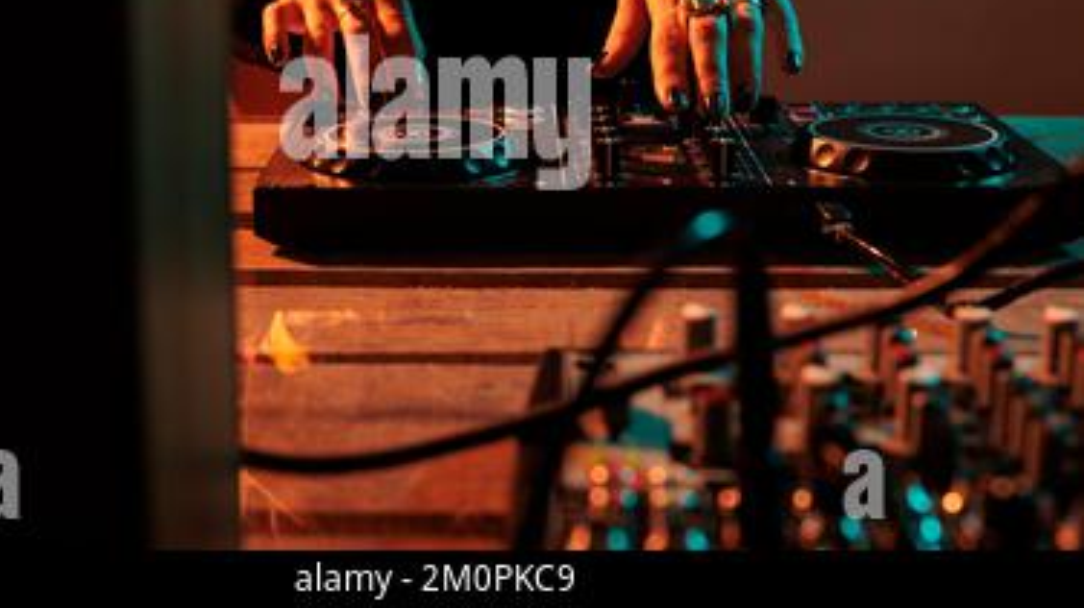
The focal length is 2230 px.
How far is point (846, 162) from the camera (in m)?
1.16
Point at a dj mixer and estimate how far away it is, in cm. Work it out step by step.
Pixel: (670, 180)
Opposite edges: (255, 197), (1062, 168)
Size in the image = √((1062 − 255)² + (197 − 168)²) = 808 px
True size ≈ 41.8 cm
Distance from the camera = focal length × true size / size in the image = 2230 × 41.8 / 808 = 115.4 cm
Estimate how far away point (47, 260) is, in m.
0.68
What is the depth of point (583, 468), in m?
0.83
